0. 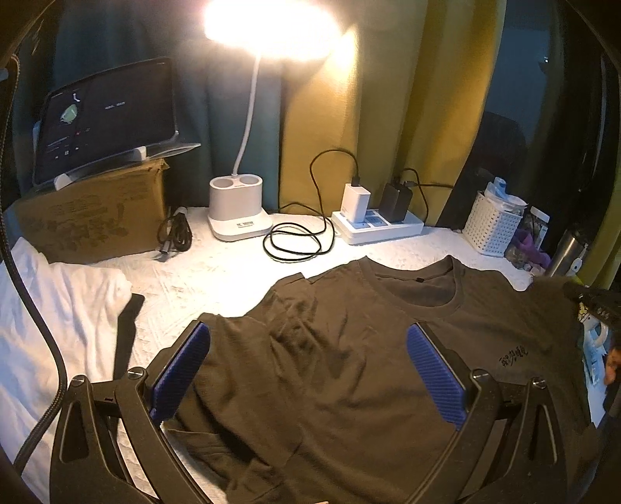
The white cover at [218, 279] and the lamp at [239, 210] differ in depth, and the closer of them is the white cover.
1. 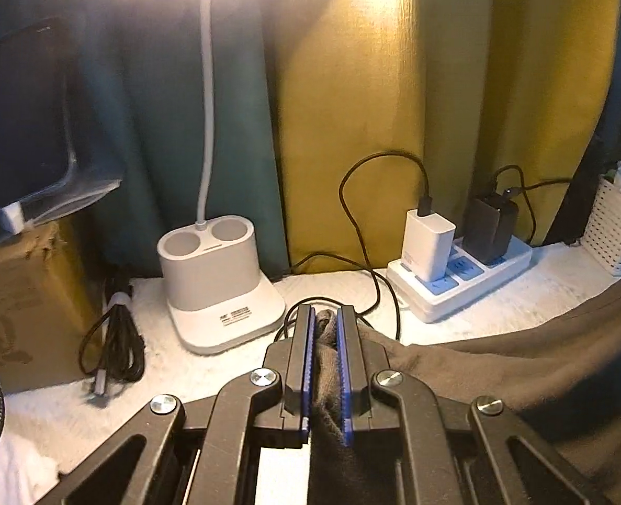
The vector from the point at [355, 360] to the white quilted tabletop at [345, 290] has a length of 24 cm.
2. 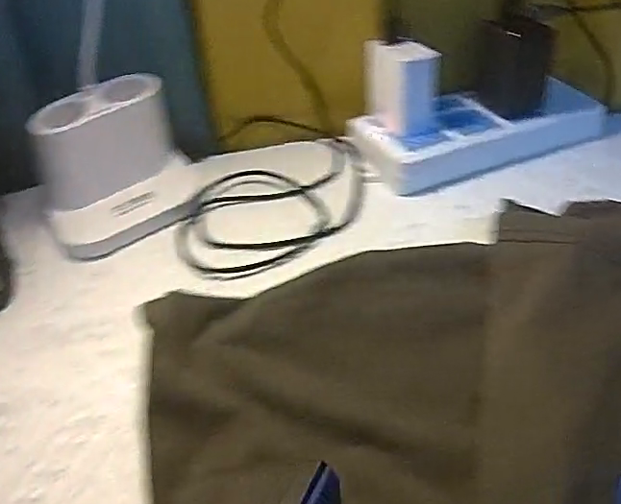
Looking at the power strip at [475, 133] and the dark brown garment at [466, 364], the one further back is the power strip.
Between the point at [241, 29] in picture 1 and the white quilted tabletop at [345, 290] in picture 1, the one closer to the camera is the point at [241, 29] in picture 1.
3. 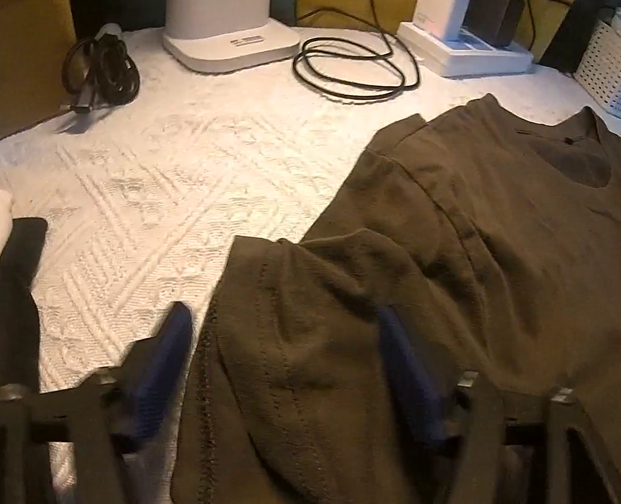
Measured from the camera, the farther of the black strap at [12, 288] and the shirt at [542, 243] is the shirt.
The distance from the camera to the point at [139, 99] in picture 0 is 22 cm.
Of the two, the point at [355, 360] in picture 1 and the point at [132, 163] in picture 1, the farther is the point at [132, 163] in picture 1.
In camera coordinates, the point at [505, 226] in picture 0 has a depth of 38 cm.
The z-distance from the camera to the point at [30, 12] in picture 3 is 10 cm.
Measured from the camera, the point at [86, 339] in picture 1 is 20 cm away.
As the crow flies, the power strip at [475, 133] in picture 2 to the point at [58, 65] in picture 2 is 29 cm.
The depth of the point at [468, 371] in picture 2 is 25 cm.
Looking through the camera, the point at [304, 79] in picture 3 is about 22 cm away.
